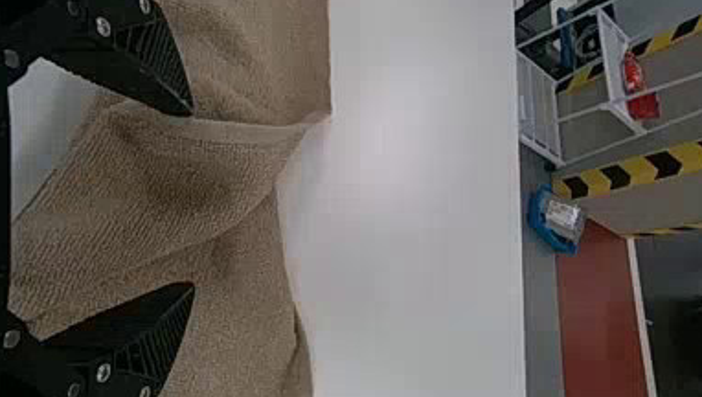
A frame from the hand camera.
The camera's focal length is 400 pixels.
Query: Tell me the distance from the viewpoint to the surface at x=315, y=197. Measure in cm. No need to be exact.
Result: Approximately 29 centimeters.
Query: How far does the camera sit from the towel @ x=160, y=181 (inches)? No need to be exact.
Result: Approximately 8 inches.
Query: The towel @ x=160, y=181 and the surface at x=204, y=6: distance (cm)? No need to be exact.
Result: Approximately 12 centimeters.
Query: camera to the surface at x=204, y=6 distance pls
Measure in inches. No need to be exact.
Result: Approximately 10 inches.
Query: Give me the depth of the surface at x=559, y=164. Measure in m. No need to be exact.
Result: Approximately 2.12 meters.
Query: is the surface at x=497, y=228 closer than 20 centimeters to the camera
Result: No.
